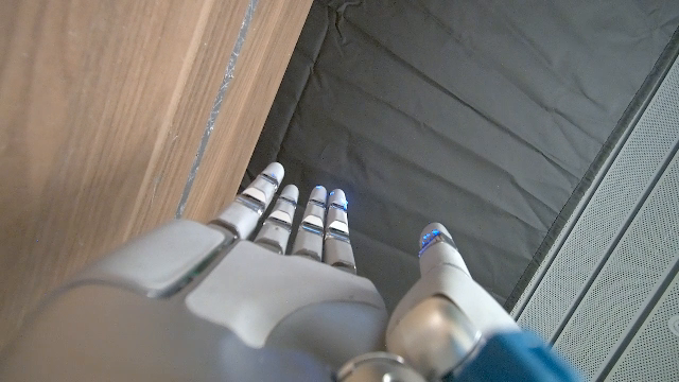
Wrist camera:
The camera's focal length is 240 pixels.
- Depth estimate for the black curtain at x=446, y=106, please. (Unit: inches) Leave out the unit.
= 22.4
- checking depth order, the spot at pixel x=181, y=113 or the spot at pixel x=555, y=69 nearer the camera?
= spot at pixel x=181, y=113
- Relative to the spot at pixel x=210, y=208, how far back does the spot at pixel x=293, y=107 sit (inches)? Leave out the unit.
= 4.6
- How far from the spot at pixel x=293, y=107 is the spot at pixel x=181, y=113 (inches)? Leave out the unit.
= 13.2
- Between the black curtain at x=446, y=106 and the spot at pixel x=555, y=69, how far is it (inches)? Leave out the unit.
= 11.2
